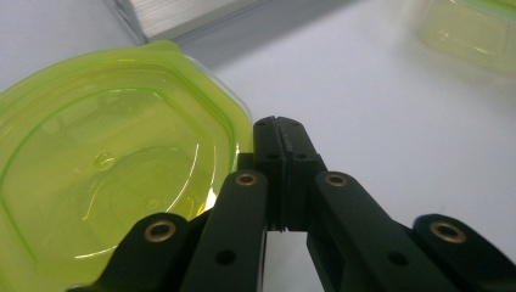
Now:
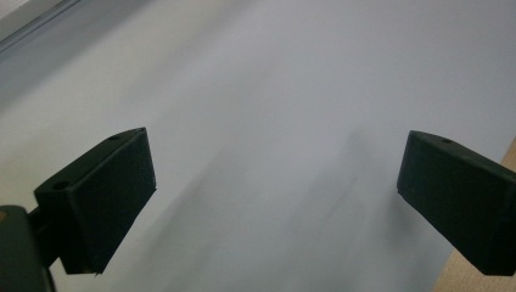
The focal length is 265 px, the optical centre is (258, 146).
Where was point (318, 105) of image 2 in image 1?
[420, 145]
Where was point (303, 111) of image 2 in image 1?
[408, 147]
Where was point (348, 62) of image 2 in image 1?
[445, 119]
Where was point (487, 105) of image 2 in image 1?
out of view
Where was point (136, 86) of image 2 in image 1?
[280, 96]
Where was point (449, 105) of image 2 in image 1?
out of view
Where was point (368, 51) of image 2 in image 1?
[460, 114]
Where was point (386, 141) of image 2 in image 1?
[470, 186]
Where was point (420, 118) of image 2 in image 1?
[498, 175]
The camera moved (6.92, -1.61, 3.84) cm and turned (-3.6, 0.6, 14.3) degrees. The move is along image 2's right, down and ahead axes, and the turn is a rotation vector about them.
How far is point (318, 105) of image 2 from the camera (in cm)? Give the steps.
Same point in image 1: (420, 145)
Lens distortion: small
Without the rotation = (420, 145) rotated by (3.6, -0.6, -14.3) degrees = (410, 89)
Shift in x = 410 − 318 = 92 px
Pixels from centre = 410 − 258 = 152 px
Depth = (focal length × move right − pixels from centre × move ahead) / shift = (265 × 6.92 − 152 × 3.84) / 92 = (1833.8 − 583.68) / 92 = 1250.12 / 92 = 13.6 cm
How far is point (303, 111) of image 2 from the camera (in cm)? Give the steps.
Same point in image 1: (408, 147)
Lens distortion: small
Without the rotation = (408, 147) rotated by (3.6, -0.6, -14.3) degrees = (399, 94)
Shift in x = 399 − 303 = 96 px
Pixels from centre = 399 − 258 = 141 px
Depth = (focal length × move right − pixels from centre × move ahead) / shift = (265 × 6.92 − 141 × 3.84) / 96 = (1833.8 − 541.44) / 96 = 1292.36 / 96 = 13.5 cm
